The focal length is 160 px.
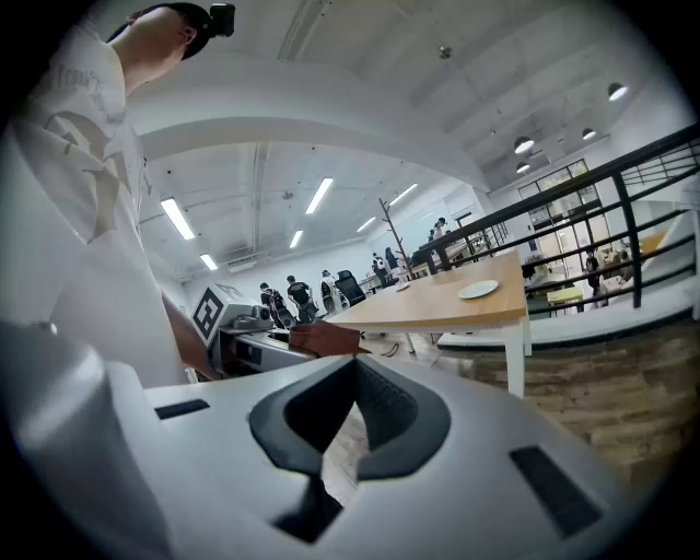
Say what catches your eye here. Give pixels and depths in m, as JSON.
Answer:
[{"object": "plate", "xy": [478, 290], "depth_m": 0.546}, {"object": "cloth", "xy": [323, 338], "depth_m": 0.174}]

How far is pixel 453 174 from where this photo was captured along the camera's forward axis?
2961 mm

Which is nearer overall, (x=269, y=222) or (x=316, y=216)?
(x=269, y=222)

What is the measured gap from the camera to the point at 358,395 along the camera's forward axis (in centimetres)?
9.6

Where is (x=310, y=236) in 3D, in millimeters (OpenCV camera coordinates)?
(-1553, -1486, 5839)

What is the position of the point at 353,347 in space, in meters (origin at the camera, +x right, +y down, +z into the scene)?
(0.001, 0.074, 0.168)

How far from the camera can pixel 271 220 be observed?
4.374 meters

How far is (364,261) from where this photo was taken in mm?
6160

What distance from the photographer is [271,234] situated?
16.751ft

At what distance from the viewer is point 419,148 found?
77.26 inches

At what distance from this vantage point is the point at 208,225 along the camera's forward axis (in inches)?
121.92

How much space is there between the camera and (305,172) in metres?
3.205

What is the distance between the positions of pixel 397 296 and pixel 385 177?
15.580ft

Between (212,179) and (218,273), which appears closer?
(212,179)

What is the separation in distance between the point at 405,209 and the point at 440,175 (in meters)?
1.683

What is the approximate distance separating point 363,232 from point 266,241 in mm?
3551

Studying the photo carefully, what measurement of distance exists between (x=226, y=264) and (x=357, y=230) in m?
4.732

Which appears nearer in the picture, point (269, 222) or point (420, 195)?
point (269, 222)
